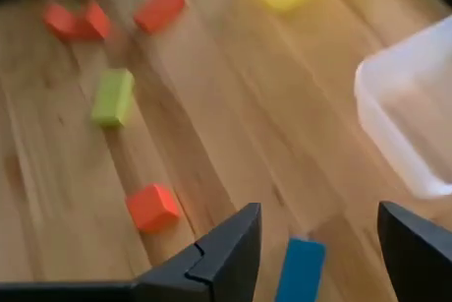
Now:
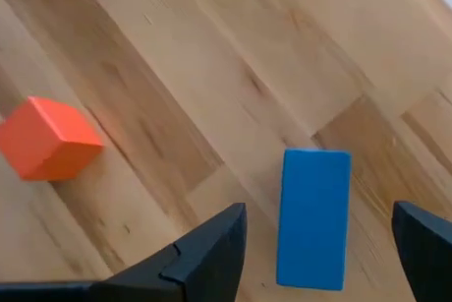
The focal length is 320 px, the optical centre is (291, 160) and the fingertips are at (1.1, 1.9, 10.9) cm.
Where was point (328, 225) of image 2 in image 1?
[307, 284]
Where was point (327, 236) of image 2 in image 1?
[306, 291]
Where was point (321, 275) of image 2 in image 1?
out of view
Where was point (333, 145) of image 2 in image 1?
[318, 240]
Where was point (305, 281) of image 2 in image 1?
out of view
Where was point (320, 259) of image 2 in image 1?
out of view
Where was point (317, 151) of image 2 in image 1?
[308, 241]
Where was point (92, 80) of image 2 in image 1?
[183, 177]
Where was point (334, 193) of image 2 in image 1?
[313, 266]
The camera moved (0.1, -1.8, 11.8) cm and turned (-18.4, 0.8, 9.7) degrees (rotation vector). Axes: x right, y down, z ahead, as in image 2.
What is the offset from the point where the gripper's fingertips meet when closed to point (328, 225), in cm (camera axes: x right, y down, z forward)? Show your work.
Same point in image 1: (307, 284)
Lens distortion: small
Without the rotation = (307, 284) rotated by (18.4, -0.8, -9.7) degrees = (313, 172)
Parallax in y = 172 − 225 = -53 px
Pixels from centre = 172 − 160 = 12 px
Depth = (focal length × move down − pixels from centre × move ahead) ÷ parallax = (320 × (-1.8) − 12 × 11.8) ÷ (-53) = (-576 − 141.6) ÷ (-53) = -717.6 ÷ (-53) = 13.5 cm
Right of the camera = (x − centre x) × depth ÷ focal length = (328 − 291) × 13.5 ÷ 320 = 1.6 cm
Down from the camera = (y − centre y) × depth ÷ focal length = (225 − 160) × 13.5 ÷ 320 = 2.7 cm
From the fingertips = (right, down, depth) − fingertips = (1.6, 2.7, 13.5) − (1.1, 1.9, 10.9) = (0.5, 0.8, 2.6) cm
Between the fingers? no
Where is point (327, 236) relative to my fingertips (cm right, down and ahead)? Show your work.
Same point in image 1: (306, 291)
Lens distortion: small
Without the rotation = (306, 291) rotated by (18.4, -0.8, -9.7) degrees = (313, 178)
Parallax in y = 178 − 236 = -58 px
Pixels from centre = 178 − 160 = 18 px
Depth = (focal length × move down − pixels from centre × move ahead) ÷ parallax = (320 × (-1.8) − 18 × 11.8) ÷ (-58) = (-576 − 212.4) ÷ (-58) = -788.4 ÷ (-58) = 13.6 cm
Right of the camera = (x − centre x) × depth ÷ focal length = (327 − 291) × 13.6 ÷ 320 = 1.5 cm
Down from the camera = (y − centre y) × depth ÷ focal length = (236 − 160) × 13.6 ÷ 320 = 3.2 cm
From the fingertips = (right, down, depth) − fingertips = (1.5, 3.2, 13.6) − (1.1, 1.9, 10.9) = (0.4, 1.3, 2.7) cm
Between the fingers? no
